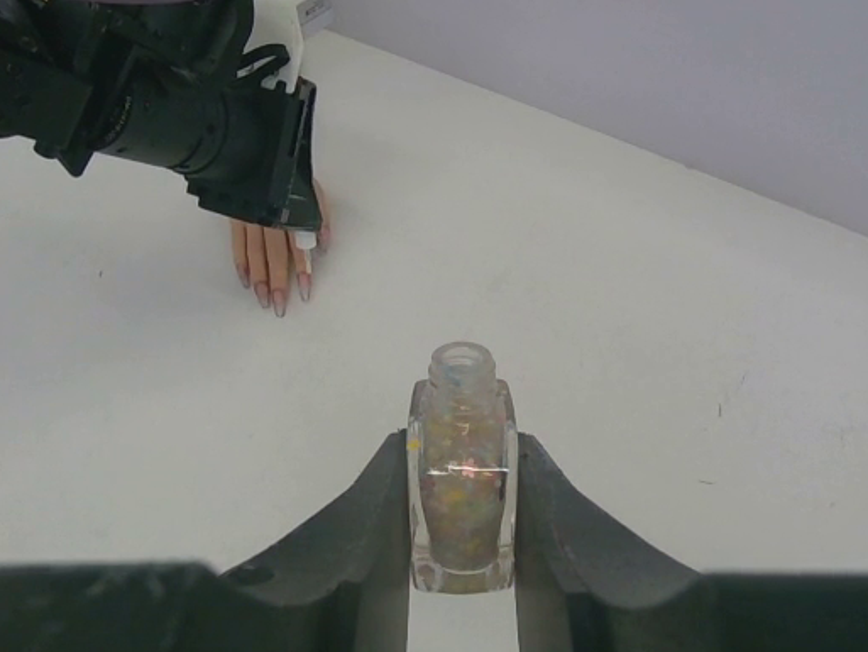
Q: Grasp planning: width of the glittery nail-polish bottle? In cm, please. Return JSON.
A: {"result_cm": 1.9}
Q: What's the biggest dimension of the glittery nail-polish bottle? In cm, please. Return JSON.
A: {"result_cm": 4.7}
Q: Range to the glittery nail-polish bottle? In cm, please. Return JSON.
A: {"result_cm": 12.0}
